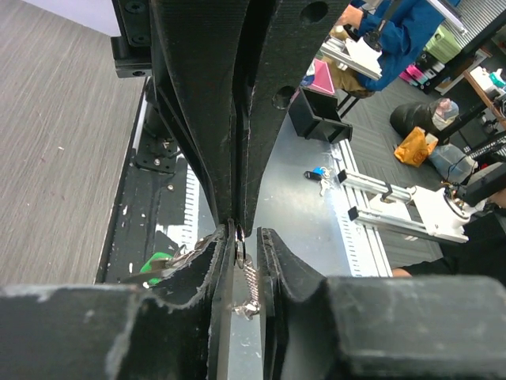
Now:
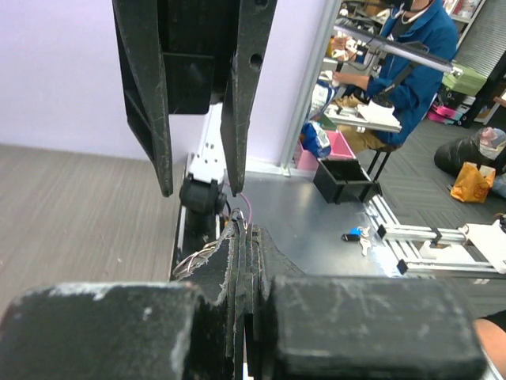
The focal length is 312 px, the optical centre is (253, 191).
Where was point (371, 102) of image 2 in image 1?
[361, 40]
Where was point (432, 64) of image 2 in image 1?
[446, 14]
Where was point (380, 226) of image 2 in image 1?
[342, 171]
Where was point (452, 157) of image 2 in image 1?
[407, 119]
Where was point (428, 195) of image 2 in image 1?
[376, 149]
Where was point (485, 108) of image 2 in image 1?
[448, 79]
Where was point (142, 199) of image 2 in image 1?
[95, 81]
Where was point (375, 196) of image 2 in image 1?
[342, 140]
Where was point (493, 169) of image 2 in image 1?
[436, 139]
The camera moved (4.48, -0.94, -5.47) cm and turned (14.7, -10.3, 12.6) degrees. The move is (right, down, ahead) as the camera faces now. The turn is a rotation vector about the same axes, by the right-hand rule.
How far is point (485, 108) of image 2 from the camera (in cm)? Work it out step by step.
Match in image 1: (448, 79)
Lens distortion: small
Corrected for the turn = (448, 79) rotated by (-14.7, 10.3, -12.6) degrees = (493, 107)
Disparity in x = 493 - 485 = 8 px, too small to triangulate
Depth: about 412.5 cm
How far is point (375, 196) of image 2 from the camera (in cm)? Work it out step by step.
Match in image 1: (342, 140)
Lens distortion: small
Corrected for the turn = (342, 140) rotated by (-14.7, 10.3, -12.6) degrees = (399, 194)
Disparity in x = 399 - 375 = 24 px
Pixels from centre = 399 - 253 = 146 px
Depth = (focal length * move right - pixels from centre * move ahead) / disparity = (312 * 4.48 - 146 * (-5.47)) / 24 = (1397.76 - (-798.62)) / 24 = 2196.38 / 24 = 91.5 cm
